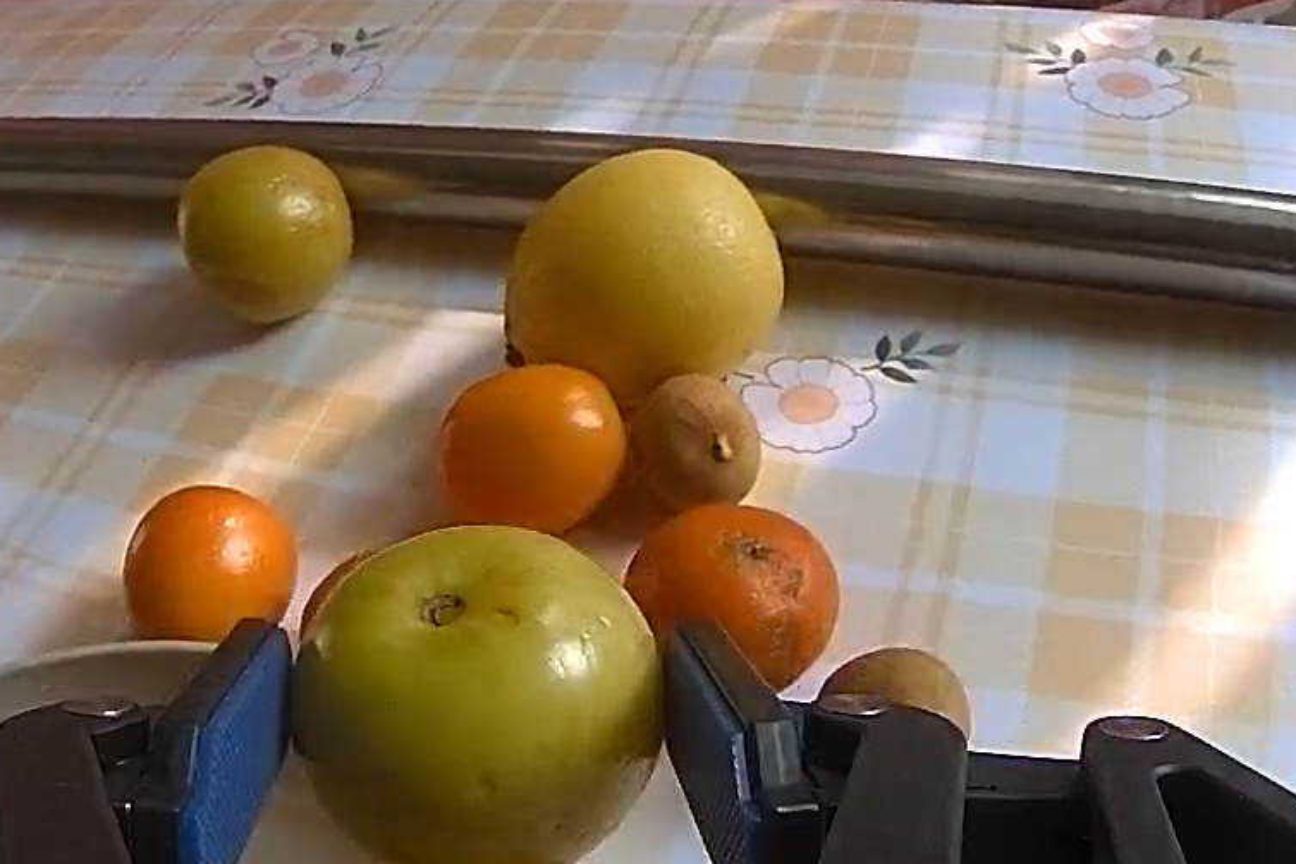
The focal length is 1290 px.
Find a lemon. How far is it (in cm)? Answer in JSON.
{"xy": [645, 273], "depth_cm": 26.3}
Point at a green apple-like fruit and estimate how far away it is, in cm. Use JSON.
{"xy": [473, 708], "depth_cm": 12.5}
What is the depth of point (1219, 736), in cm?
19.8
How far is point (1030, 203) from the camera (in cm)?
27.6
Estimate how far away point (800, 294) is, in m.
0.309
